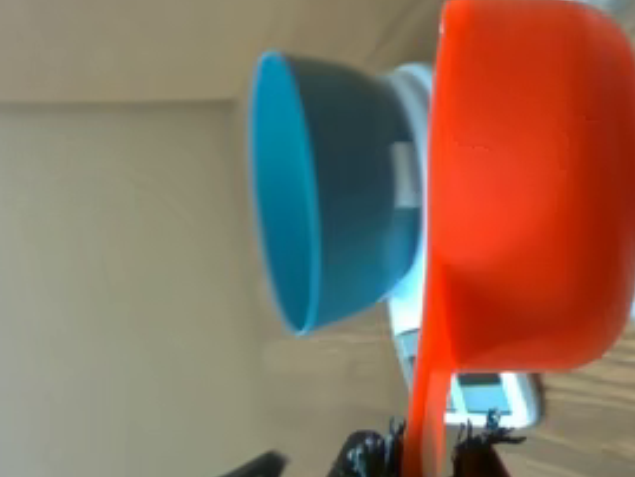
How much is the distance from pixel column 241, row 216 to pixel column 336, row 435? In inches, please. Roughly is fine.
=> 21 inches
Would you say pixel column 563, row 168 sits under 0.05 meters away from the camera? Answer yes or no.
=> no
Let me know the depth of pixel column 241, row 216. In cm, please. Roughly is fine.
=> 127 centimeters
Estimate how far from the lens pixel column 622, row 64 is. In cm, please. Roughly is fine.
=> 9 centimeters
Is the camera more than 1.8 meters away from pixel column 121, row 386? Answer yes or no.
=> no
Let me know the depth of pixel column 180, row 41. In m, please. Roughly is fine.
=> 0.97 meters
